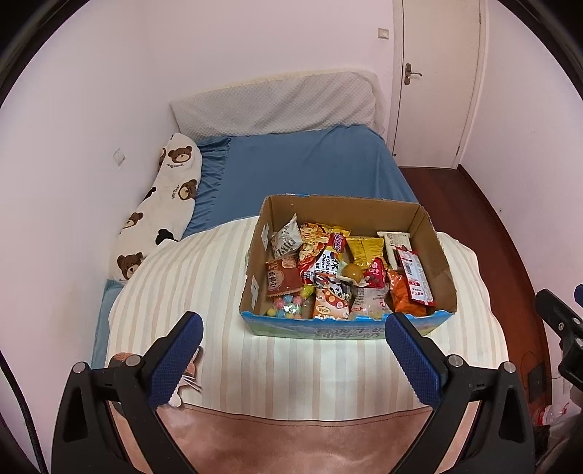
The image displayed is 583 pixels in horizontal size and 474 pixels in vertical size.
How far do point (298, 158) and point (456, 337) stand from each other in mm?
1240

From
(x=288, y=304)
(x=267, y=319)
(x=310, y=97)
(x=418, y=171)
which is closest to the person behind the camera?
(x=267, y=319)

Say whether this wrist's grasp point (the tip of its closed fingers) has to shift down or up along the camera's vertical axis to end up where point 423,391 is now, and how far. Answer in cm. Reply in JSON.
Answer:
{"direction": "down", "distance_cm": 2.2}

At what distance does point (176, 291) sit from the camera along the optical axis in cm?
43.1

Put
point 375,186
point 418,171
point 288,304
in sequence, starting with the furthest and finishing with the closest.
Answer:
point 418,171
point 375,186
point 288,304

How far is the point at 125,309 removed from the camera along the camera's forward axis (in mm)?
407

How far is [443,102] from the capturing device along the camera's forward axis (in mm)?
1308

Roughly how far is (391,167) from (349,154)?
26.9 centimetres

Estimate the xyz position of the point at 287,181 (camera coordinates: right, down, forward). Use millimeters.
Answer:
(-36, -359, 1176)

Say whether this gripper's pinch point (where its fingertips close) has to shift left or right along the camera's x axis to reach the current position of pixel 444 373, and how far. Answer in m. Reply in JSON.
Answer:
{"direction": "right", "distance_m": 0.055}

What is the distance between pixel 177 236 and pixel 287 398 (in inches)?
37.56

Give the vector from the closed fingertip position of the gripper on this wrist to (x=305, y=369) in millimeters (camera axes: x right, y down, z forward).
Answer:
(19, 176, 214)

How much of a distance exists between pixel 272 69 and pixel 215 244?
1437mm

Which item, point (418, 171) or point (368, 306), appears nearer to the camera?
point (368, 306)

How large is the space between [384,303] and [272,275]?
0.207m

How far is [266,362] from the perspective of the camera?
1.160ft

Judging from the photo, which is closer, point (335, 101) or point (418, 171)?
point (335, 101)

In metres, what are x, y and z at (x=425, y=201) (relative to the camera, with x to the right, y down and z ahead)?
(1.099, -0.386, 1.609)

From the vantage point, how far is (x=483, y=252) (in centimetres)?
127.2

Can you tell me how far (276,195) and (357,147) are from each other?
3.554ft

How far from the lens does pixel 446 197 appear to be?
1.625 meters

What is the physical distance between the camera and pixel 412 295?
1.123ft

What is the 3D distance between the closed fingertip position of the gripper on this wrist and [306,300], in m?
0.279

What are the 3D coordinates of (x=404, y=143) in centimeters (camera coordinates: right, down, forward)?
(100.4, -95.1, 170.4)

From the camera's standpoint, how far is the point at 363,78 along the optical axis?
47.48 inches

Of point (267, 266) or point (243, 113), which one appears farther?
point (243, 113)

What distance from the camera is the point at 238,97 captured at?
1316 mm
